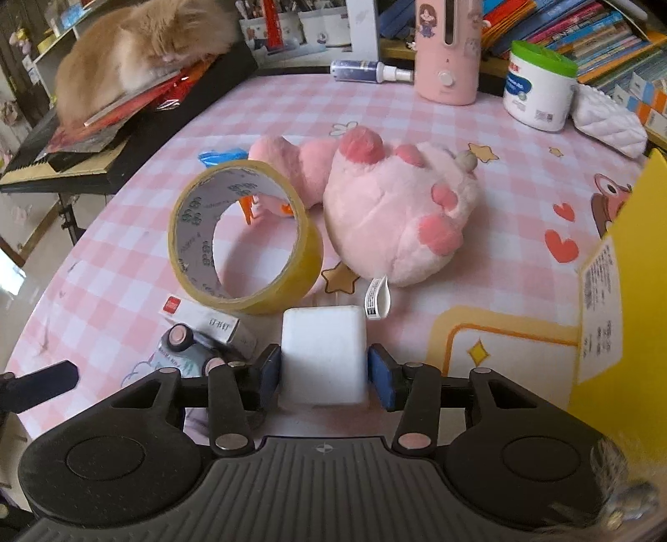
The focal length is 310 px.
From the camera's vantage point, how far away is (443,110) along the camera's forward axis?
31.9cm

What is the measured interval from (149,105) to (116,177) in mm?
121

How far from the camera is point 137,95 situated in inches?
14.05

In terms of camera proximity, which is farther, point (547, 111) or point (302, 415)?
point (547, 111)

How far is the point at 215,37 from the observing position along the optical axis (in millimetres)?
345

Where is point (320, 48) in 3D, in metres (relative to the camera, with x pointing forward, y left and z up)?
(0.506, 0.001, 0.460)

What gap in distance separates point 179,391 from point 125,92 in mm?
519

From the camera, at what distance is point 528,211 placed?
21.6cm

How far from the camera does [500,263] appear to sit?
0.193m

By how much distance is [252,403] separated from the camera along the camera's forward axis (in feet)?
0.298

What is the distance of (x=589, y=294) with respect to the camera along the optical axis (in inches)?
6.03

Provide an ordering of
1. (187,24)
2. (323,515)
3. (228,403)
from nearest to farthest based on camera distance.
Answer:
(323,515), (228,403), (187,24)

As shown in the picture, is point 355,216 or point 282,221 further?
point 282,221

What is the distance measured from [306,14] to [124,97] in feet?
1.292

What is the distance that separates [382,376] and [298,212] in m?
0.089

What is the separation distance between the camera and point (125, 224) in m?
0.273

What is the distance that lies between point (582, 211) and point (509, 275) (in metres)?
0.132

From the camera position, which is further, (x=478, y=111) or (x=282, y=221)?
(x=478, y=111)

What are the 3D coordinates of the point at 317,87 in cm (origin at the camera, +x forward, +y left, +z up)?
(39.2, 0.6, 27.4)

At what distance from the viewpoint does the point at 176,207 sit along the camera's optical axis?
173 millimetres

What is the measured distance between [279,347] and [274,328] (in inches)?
2.24

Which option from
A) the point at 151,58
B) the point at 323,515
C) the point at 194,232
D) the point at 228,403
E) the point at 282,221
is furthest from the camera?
the point at 151,58

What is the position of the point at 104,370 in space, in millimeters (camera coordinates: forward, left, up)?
(182, 159, -68)
